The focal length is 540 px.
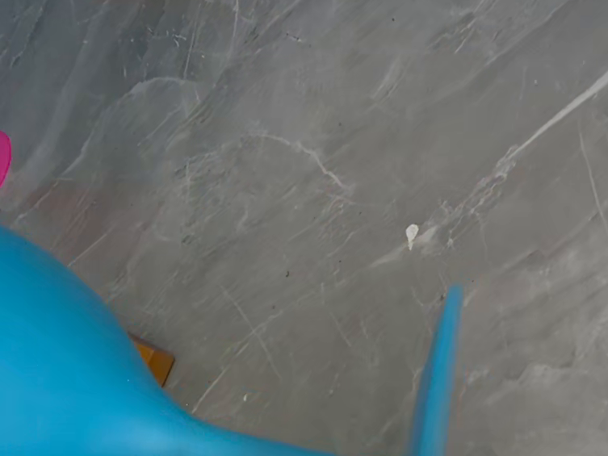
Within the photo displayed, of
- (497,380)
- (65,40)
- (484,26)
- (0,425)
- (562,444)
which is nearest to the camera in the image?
(0,425)

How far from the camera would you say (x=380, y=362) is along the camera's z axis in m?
0.279

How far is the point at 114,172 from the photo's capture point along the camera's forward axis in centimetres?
43.4

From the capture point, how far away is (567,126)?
0.893ft

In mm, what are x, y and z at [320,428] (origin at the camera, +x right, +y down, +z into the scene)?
(10, 99, 283)

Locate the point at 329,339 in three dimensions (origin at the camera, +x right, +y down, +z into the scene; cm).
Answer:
(1.5, 5.8, 29.8)

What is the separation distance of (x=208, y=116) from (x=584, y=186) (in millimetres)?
259

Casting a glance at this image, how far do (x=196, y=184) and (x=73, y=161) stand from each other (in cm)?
12.9

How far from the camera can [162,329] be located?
0.359 meters

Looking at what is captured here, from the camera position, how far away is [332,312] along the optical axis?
303 mm

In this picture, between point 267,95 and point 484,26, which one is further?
point 267,95

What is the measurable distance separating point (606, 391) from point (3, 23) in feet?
1.985

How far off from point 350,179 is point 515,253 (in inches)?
4.30

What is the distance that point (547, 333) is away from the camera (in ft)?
0.793

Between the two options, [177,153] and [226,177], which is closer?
[226,177]

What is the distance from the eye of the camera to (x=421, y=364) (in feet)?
0.878

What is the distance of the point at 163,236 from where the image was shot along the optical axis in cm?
38.7

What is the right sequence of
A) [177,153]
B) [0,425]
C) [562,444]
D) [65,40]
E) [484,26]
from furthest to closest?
1. [65,40]
2. [177,153]
3. [484,26]
4. [562,444]
5. [0,425]

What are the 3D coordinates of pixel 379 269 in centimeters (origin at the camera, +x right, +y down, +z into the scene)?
(4.3, 2.2, 29.8)

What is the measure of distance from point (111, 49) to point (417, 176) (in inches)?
11.92

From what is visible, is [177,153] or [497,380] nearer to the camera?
[497,380]

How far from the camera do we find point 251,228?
1.155 ft

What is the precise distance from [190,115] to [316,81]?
10.1 centimetres
